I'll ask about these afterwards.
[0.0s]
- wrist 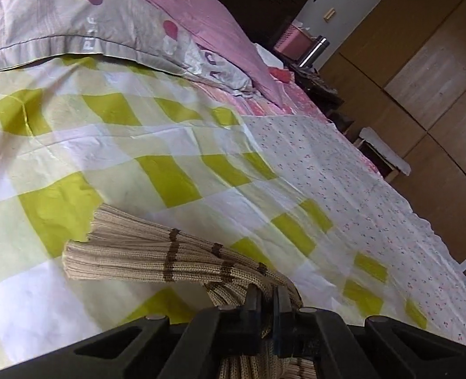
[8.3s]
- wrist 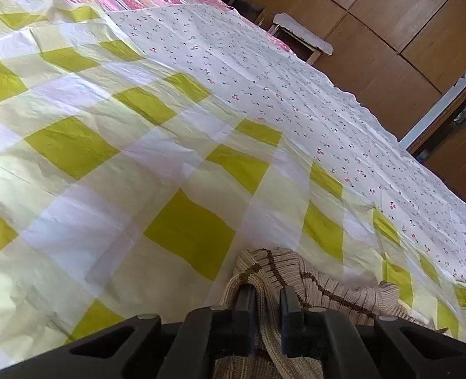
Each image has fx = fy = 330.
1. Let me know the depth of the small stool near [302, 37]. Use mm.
1665 millimetres
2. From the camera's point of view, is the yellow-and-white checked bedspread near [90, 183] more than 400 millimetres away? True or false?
false
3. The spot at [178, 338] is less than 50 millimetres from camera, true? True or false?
false
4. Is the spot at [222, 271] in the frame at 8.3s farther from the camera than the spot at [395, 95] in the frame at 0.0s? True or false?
false
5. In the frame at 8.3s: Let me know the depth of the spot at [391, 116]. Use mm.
2018 millimetres
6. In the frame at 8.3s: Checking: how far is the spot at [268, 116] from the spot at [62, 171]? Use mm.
350 millimetres
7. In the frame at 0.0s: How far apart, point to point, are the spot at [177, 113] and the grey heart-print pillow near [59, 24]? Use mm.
195 millimetres
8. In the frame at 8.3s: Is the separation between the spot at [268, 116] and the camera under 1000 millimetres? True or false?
true
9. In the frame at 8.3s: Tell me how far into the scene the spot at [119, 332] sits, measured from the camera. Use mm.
83 millimetres
